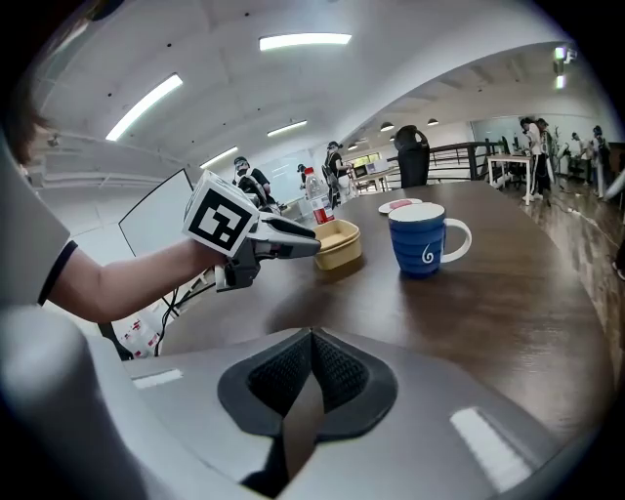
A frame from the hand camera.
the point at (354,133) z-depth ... 3.8 m
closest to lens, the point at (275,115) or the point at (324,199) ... the point at (324,199)
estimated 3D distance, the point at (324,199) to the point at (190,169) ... 5.3 m
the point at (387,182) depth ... 3.4 m
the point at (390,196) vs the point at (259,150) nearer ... the point at (390,196)
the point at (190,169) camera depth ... 3.4 m
